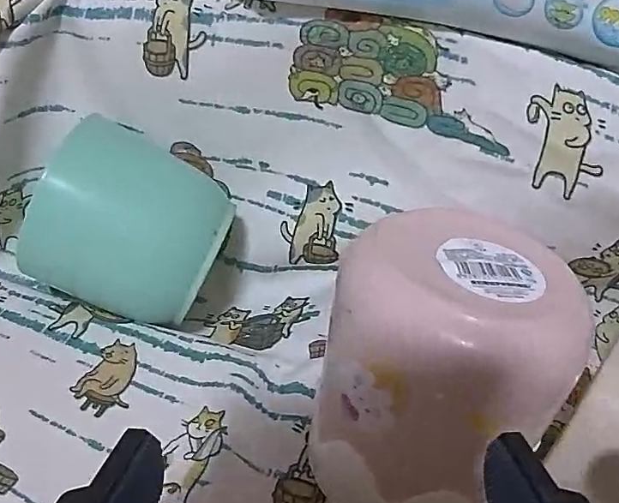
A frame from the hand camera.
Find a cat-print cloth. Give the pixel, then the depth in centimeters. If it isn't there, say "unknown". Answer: [151, 412], 20.0 cm
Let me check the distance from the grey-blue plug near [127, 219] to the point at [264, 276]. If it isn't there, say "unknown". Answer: unknown
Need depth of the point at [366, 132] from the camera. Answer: ~25.0 cm
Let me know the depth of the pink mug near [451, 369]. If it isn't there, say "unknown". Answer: ~12.6 cm
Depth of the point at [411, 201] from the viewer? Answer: ~25.3 cm
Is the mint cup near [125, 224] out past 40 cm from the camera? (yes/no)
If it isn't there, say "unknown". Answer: no
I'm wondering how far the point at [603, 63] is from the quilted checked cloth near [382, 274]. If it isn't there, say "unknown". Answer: unknown
